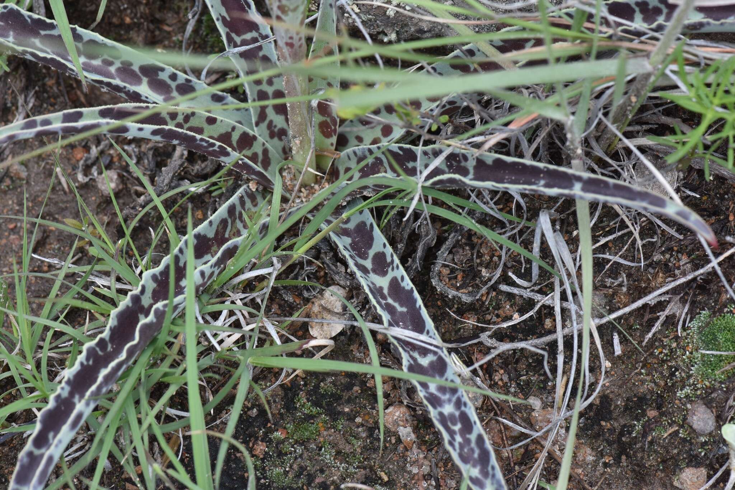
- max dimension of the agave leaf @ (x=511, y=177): 151 millimeters
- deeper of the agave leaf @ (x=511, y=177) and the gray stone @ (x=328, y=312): The gray stone
